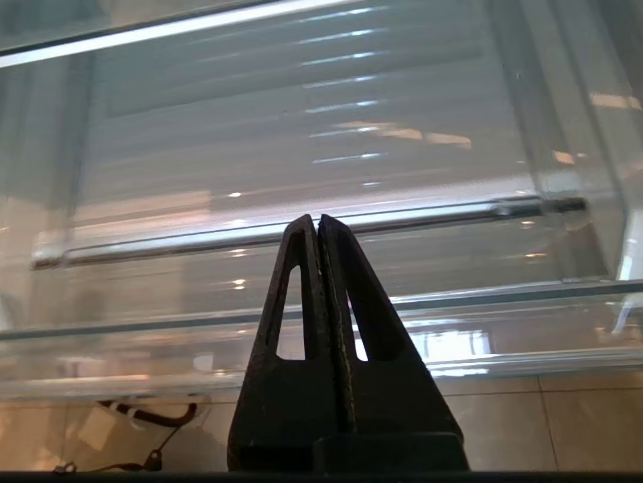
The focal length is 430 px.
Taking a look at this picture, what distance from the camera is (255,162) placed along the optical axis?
37.3 centimetres

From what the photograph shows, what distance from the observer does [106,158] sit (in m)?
0.388

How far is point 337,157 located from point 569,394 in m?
0.977

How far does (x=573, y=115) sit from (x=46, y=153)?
1.385 feet

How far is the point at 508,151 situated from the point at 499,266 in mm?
91

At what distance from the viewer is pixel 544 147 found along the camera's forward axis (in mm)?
344

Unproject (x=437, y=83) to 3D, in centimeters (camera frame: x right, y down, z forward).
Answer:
(9.6, -13.2, 37.1)

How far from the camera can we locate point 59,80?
38.5 centimetres

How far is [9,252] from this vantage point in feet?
1.034

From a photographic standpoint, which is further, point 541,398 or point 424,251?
point 541,398

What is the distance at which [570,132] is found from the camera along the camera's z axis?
32.9 centimetres

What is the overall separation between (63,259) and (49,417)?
3.594ft

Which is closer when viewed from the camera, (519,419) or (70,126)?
(70,126)

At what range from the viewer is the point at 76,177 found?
374 mm

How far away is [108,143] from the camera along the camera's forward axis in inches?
15.43

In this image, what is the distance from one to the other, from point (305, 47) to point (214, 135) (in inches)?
4.59

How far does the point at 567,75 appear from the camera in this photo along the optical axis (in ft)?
1.066

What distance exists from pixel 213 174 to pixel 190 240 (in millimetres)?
61

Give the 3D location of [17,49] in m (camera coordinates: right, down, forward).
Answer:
(-0.161, -0.102, 0.213)

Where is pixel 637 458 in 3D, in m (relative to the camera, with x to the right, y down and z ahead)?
(0.691, 0.478, 1.010)

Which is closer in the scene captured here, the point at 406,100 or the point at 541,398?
the point at 406,100
